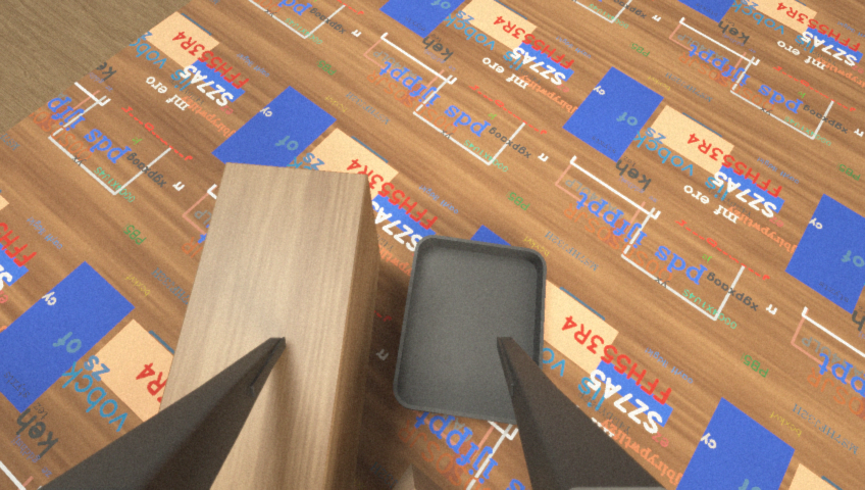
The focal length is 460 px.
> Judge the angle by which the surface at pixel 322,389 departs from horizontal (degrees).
0
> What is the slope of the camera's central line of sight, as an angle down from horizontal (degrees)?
68
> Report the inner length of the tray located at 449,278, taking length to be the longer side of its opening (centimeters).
10.3
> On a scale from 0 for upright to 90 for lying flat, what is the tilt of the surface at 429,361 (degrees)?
90
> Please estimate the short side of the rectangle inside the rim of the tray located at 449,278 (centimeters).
8.1
